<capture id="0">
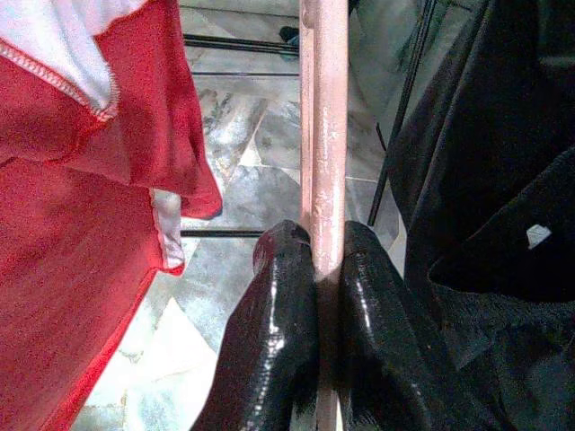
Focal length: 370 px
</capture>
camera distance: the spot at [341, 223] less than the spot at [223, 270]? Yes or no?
Yes
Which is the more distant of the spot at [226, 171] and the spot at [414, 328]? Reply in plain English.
Ranking the spot at [226, 171] and the spot at [414, 328] by depth, the farther comes out as the spot at [226, 171].
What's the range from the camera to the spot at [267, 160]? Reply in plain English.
From the lens, the spot at [267, 160] is about 1059 mm away.
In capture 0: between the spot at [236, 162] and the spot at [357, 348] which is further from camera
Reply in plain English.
Of the pair the spot at [236, 162] and the spot at [357, 348], the one farther out is the spot at [236, 162].
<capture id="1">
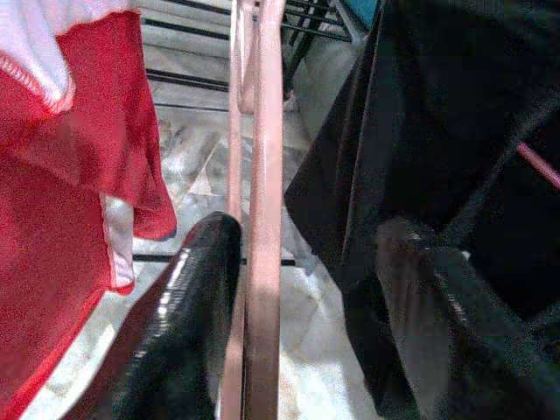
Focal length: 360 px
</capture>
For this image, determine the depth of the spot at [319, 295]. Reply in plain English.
The camera depth at the spot at [319, 295] is 917 mm.
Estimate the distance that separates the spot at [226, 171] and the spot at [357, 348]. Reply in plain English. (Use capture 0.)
Measured in 3D, the distance from the spot at [226, 171] to the spot at [357, 348] is 978 mm.
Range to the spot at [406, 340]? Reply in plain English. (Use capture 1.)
The camera sees the spot at [406, 340] at a depth of 81 mm.
